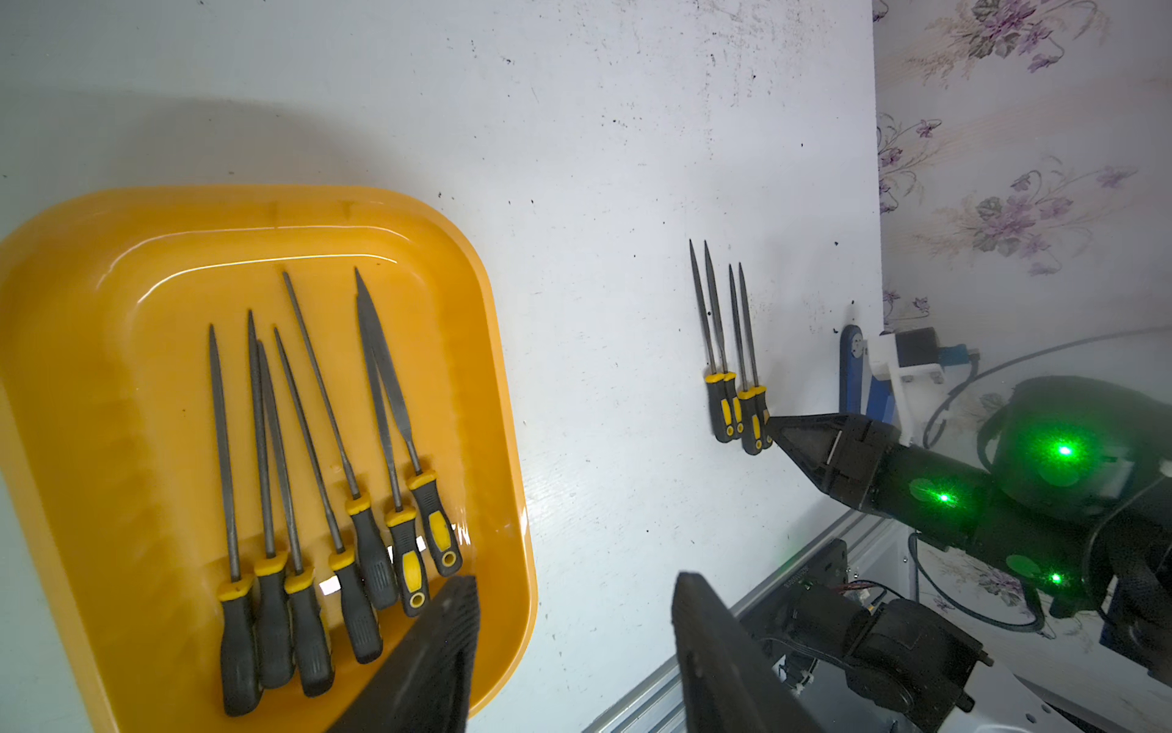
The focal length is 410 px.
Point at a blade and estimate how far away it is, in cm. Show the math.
Location: (690, 240)
Edges: (690, 240), (713, 371)
Size in pixels = √((713 − 690)² + (371 − 240)²) = 133 px
Physical size ≈ 11.4 cm
Depth = focal length × physical size / size in pixels = 410 × 11.4 / 133 = 35.1 cm
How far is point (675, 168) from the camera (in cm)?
35.0
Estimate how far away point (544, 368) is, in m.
0.30
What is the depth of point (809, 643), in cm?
43.5
